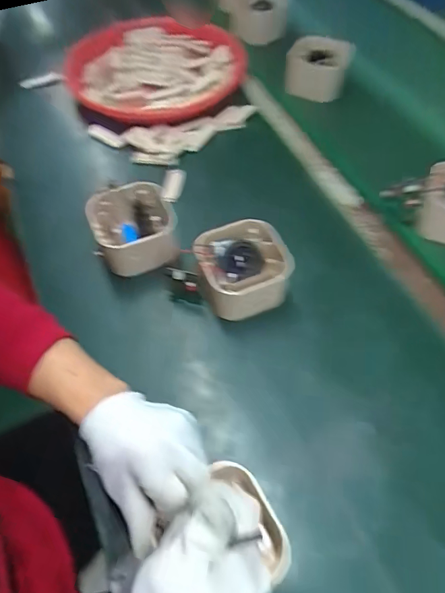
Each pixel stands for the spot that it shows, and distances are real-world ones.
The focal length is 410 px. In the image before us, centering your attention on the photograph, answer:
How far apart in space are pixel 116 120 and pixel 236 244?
35.3 cm

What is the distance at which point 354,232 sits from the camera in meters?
0.53

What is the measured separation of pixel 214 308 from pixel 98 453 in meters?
0.19

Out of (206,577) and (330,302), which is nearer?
(206,577)

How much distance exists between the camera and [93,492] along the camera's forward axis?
36.5 cm

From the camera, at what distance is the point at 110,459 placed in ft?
1.08

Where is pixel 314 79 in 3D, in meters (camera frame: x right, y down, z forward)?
(0.156, -0.368, 0.700)

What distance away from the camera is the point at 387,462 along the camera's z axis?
391mm

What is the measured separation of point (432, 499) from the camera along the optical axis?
372mm

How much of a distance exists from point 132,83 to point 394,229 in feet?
1.71

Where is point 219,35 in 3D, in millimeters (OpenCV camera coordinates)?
(-6, -507, 803)

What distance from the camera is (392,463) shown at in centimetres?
39.0

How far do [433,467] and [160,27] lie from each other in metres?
0.87

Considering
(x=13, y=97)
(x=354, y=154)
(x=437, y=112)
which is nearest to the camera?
(x=13, y=97)

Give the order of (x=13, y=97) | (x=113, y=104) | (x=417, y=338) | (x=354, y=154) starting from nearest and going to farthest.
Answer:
(x=417, y=338) < (x=113, y=104) < (x=13, y=97) < (x=354, y=154)

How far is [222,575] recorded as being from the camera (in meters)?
0.21

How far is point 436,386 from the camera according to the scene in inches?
16.61

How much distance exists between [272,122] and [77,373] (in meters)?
0.53

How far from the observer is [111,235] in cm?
51.1

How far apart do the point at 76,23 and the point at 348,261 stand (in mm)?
790

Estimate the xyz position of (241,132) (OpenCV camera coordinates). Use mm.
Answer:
(30, -262, 661)

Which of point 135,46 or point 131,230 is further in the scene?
point 135,46

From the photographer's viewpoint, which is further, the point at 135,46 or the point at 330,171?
the point at 135,46
